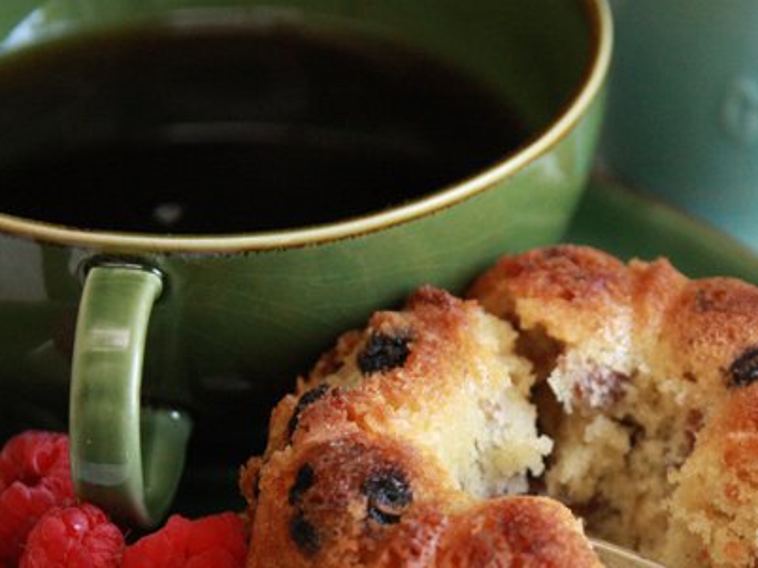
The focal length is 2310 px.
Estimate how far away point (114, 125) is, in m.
0.430
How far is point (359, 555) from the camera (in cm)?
32.7
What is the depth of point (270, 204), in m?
0.411
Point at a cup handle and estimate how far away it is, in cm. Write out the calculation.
Pixel: (112, 406)
Opposite edges: (108, 263), (132, 523)
Size in pixels = √((132 - 108)² + (523 - 263)²) = 261 px
Real size ≈ 3.9 cm
Depth = focal length · real size / size in pixels = 2310 · 3.9 / 261 = 34.5 cm
